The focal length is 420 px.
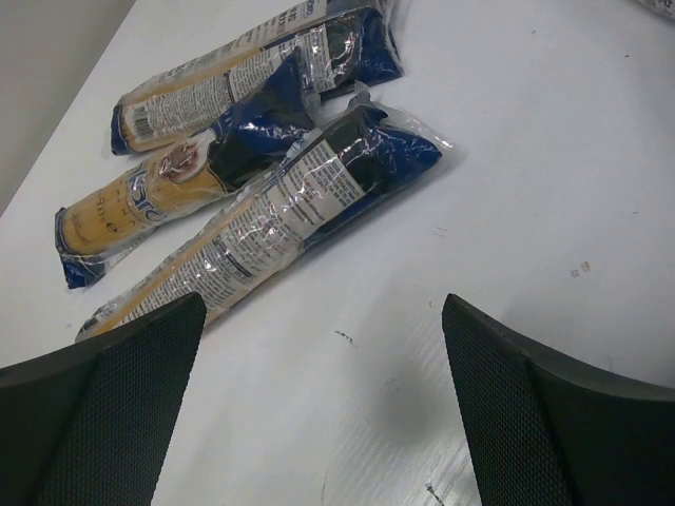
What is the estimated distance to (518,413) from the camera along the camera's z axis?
87 mm

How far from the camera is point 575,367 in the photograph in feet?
0.276

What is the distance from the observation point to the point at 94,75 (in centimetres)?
52.6

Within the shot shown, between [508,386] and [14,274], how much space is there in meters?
0.546

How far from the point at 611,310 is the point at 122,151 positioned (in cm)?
40.3

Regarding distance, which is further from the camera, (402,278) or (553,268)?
(402,278)

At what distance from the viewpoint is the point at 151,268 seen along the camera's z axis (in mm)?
334

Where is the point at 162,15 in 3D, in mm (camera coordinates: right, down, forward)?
(-204, -282, 478)

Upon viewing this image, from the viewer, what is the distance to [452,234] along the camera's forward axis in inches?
8.46

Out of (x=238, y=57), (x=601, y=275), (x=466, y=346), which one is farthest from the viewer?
(x=238, y=57)

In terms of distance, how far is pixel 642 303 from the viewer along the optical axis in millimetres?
165

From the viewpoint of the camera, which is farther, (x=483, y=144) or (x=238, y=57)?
(x=238, y=57)

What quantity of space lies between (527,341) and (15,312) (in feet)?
1.669

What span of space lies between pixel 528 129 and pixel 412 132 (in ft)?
0.193

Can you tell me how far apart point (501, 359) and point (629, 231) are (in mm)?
122

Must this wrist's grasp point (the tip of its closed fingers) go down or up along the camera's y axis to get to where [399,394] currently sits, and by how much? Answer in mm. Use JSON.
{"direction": "down", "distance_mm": 51}

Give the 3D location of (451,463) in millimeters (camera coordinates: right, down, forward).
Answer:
(51, 91, 182)

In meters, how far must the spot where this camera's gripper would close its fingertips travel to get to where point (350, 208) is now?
0.088

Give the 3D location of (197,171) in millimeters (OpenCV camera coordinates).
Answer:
(-96, -59, 283)

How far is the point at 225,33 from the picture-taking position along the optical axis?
0.395 metres

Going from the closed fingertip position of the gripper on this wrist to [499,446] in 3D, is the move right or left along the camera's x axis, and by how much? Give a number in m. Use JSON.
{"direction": "right", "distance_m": 0.045}

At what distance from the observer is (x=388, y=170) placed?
21.5 centimetres

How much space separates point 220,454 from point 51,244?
33.3cm

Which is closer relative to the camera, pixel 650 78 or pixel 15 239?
pixel 650 78

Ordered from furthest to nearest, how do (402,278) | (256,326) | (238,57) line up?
(238,57), (256,326), (402,278)

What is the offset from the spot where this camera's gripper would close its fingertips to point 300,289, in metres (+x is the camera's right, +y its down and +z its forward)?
(-0.017, 0.003, 0.103)

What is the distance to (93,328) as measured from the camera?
286 millimetres
